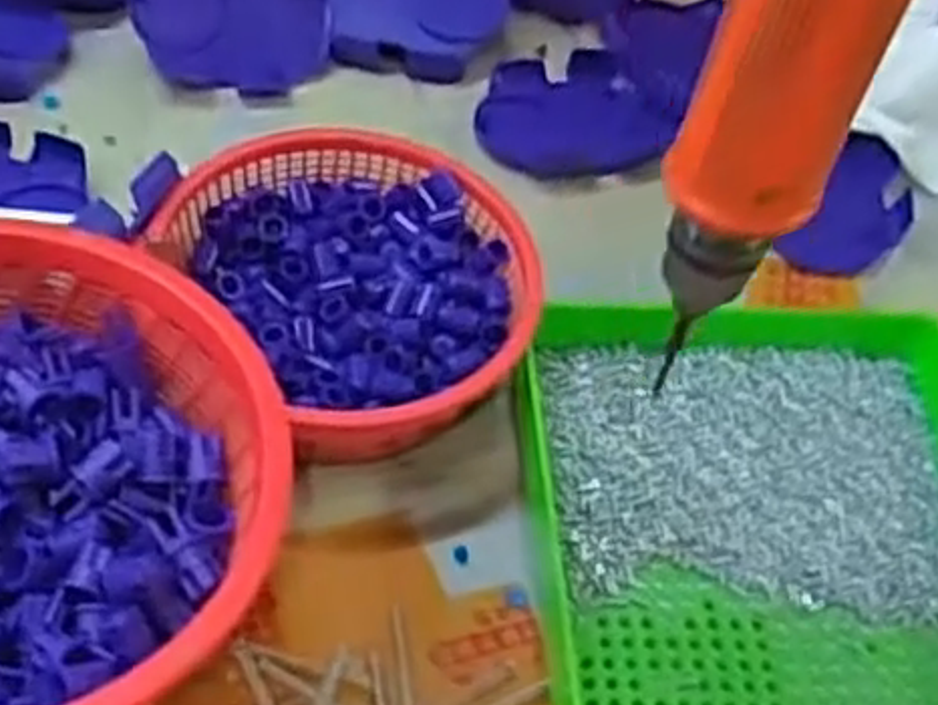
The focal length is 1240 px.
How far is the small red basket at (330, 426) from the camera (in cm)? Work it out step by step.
Edge pixels: (247, 139), (453, 424)
Real size ≈ 12.7 cm
Size in the image = √((453 - 247)² + (424 - 139)²) = 352 px
Distance from the camera = focal length · real size / size in the image = 1240 · 12.7 / 352 = 44.7 cm
